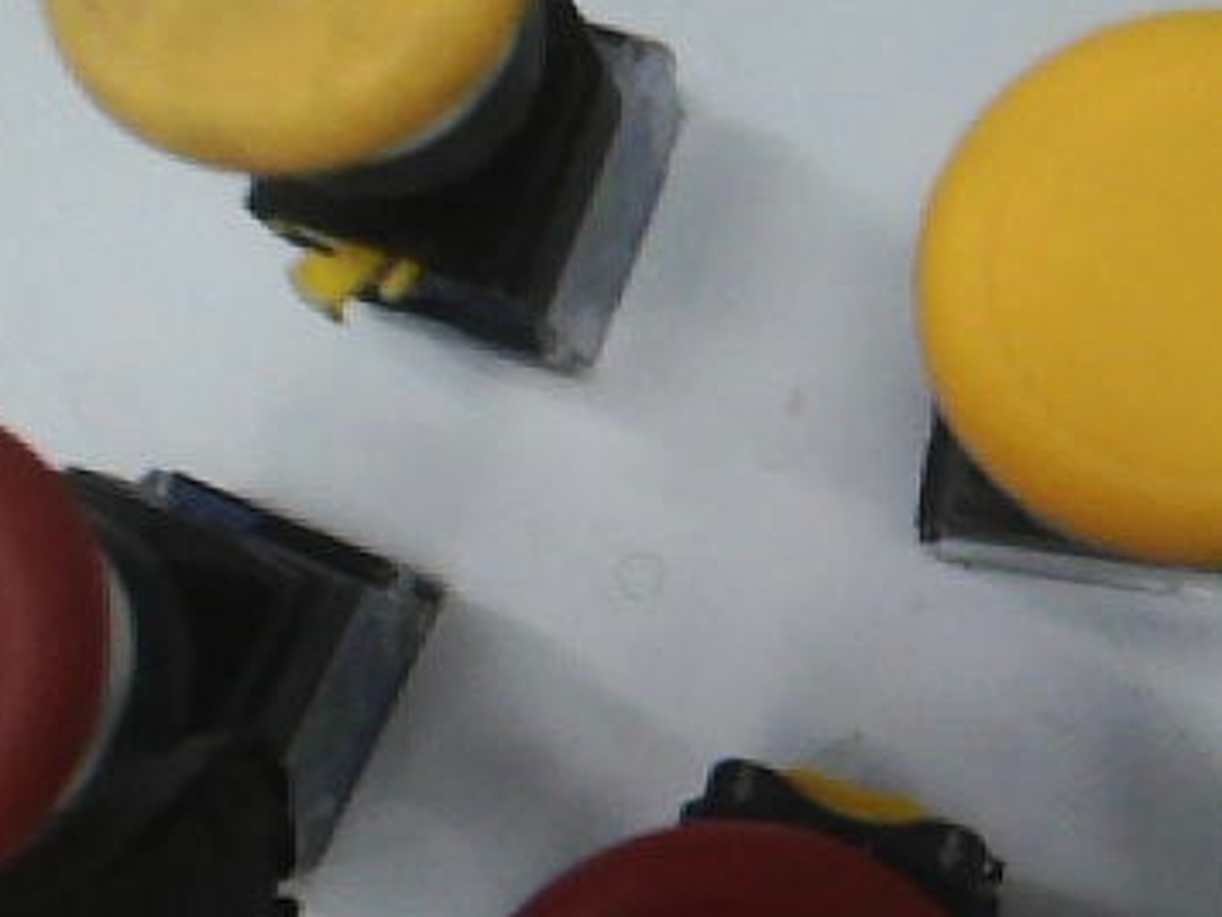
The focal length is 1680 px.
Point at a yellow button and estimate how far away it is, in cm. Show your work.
Pixel: (1220, 276)
Opposite edges: (1213, 12), (1213, 564)
Apparent size = 564 - 12 = 552 px
Real size ≈ 3.7 cm
Depth = focal length * real size / apparent size = 1680 * 3.7 / 552 = 11.3 cm
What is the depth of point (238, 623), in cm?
15.3
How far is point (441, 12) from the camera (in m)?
0.120
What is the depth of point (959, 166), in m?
0.115
